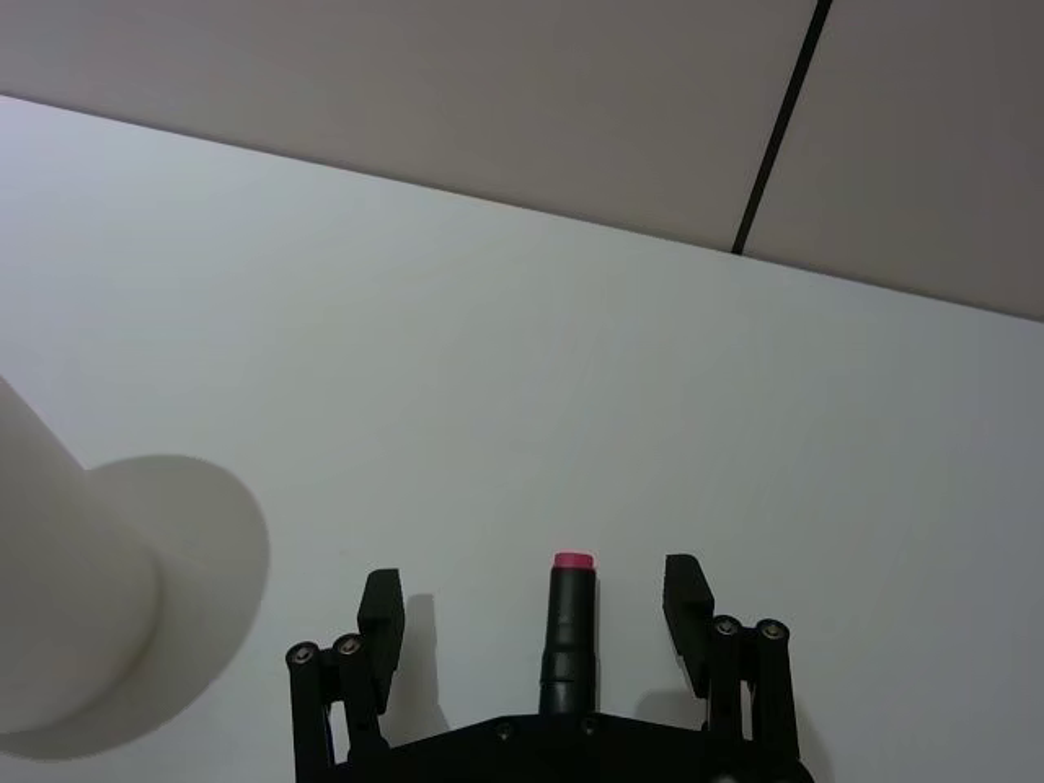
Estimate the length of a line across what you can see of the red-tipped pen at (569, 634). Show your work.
Real span: about 1.6 cm
Endpoints: (545, 634), (597, 634)
Span in pixels = 597 - 545 = 52 px
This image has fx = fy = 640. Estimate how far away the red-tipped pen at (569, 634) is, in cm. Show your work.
Distance from the camera = focal length * real span / span in pixels = 640 * 1.6 / 52 = 19.7 cm
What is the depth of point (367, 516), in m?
0.24
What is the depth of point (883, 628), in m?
0.22
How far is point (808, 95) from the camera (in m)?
0.23
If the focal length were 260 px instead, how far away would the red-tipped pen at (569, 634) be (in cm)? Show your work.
Distance from the camera = focal length * real span / span in pixels = 260 * 1.6 / 52 = 8.0 cm
